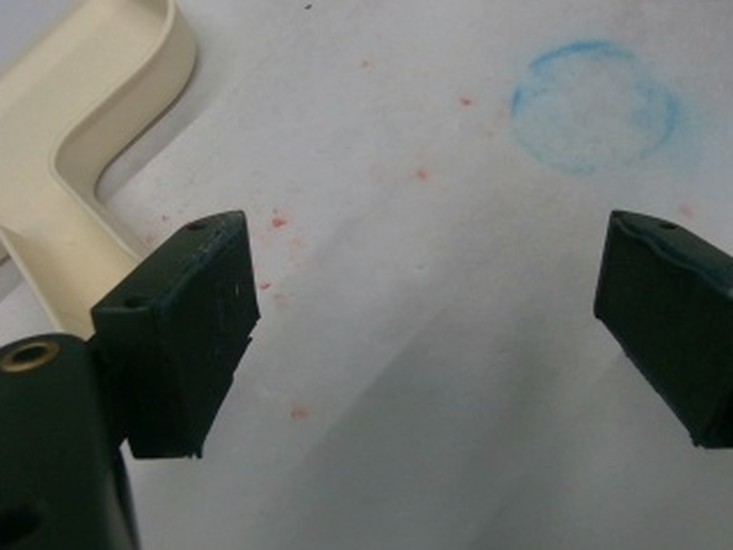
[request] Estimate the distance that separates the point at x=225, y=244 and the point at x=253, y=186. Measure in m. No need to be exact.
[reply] 0.07 m
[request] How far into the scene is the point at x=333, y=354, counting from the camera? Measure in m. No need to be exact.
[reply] 0.13 m
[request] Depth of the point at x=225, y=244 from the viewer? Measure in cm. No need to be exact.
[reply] 10 cm
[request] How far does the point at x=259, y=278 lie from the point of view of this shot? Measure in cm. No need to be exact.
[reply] 15 cm
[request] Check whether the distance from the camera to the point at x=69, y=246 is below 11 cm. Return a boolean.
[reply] False
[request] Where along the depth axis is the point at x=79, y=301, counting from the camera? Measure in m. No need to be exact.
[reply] 0.16 m
